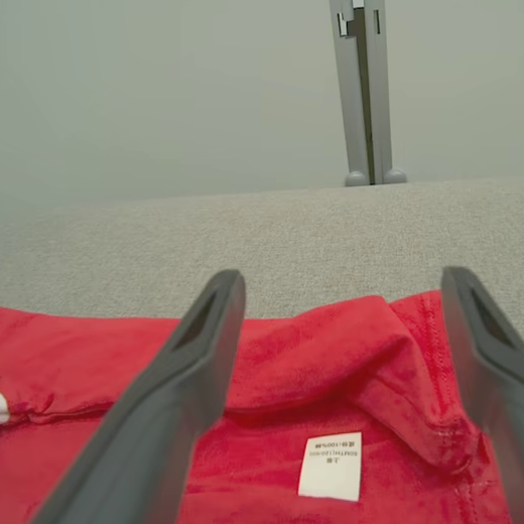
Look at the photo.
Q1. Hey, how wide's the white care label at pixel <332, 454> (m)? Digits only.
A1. 0.025

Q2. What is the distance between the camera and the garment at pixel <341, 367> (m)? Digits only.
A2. 0.234

